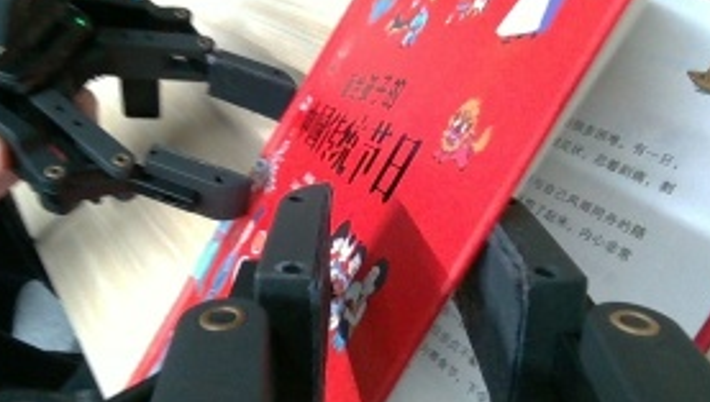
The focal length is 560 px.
**Estimate the real-world distance between the red book at 516,47 and pixel 677,6. No need to be exact.**
10 centimetres

**Say the depth of the red book at 516,47. No need to be exact.**
9 centimetres

**Going by depth from the camera, is pixel 272,326 the nearer one relative to pixel 342,367?**
yes

